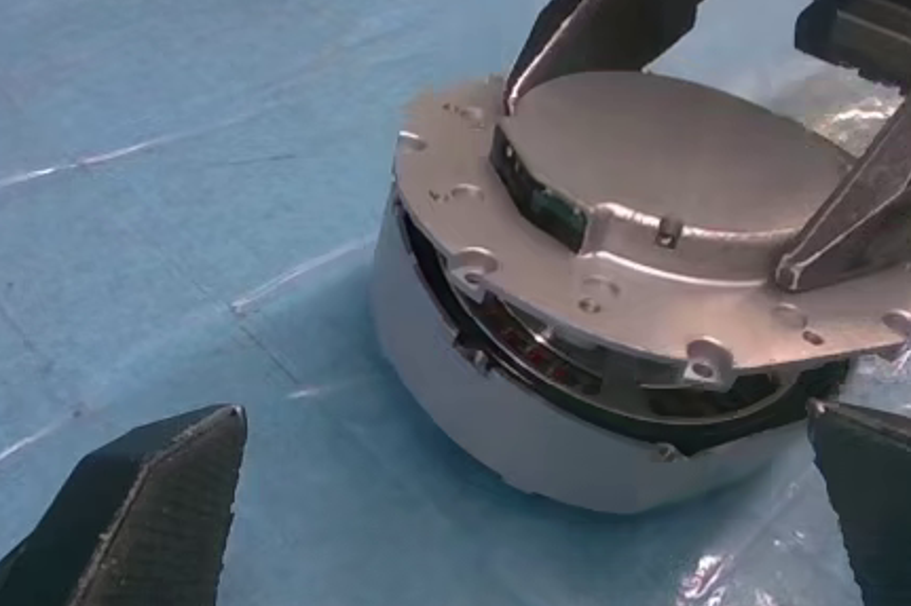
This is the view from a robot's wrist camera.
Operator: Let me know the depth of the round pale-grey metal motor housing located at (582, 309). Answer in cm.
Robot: About 11.2cm
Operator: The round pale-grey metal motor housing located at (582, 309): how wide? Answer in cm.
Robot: About 7.8cm
